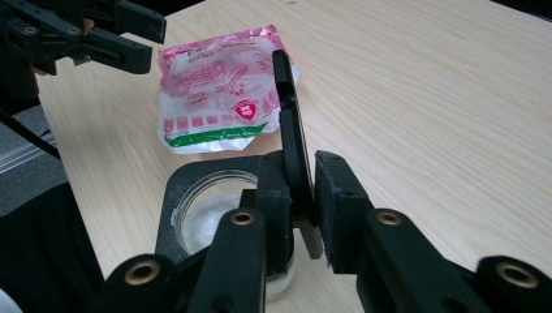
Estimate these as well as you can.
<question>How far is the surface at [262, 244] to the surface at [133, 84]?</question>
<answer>0.357 meters</answer>
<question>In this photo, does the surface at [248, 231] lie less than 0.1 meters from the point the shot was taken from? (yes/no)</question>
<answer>yes</answer>
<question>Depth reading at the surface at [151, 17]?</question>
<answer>0.234 meters</answer>
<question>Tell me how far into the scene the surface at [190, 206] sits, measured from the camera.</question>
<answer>0.171 meters</answer>
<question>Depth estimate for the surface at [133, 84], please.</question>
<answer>0.354 meters</answer>
